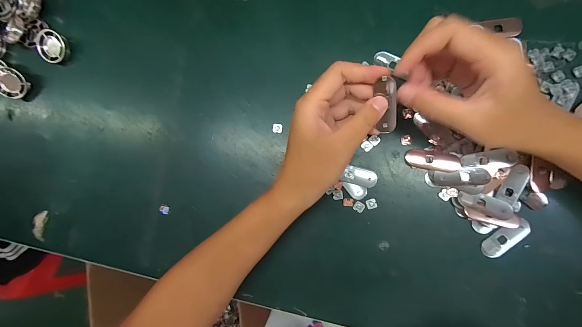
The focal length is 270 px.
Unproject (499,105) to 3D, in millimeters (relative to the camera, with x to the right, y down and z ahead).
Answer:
(144, -40, 186)

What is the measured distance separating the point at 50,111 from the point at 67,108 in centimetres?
2.8

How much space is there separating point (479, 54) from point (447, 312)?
23.5cm

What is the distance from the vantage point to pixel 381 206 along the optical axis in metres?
0.283

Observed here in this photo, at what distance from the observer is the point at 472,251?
10.49 inches

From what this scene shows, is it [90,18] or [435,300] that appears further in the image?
[90,18]

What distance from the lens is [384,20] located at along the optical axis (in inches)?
11.66

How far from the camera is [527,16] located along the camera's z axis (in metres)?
0.268

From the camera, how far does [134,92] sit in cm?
34.4

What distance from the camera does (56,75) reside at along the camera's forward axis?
37.1cm

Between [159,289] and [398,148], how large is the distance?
27.6 centimetres

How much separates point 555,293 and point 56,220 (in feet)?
1.822

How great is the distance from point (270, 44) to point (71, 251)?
34.8cm

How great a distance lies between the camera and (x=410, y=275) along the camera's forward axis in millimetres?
275

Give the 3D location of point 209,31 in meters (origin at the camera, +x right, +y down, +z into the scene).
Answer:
(-0.096, -0.157, 0.326)

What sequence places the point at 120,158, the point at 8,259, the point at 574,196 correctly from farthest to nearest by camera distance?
the point at 8,259
the point at 120,158
the point at 574,196

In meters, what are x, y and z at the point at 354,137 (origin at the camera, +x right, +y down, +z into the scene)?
(0.050, -0.021, 0.216)

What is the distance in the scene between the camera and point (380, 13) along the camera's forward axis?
29.7cm

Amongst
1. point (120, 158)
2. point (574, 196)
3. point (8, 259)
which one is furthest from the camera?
point (8, 259)

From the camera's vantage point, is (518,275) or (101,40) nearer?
(518,275)

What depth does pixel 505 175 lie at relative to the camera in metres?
0.259

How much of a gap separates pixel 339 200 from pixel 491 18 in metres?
0.244

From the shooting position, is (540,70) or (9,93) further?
(9,93)
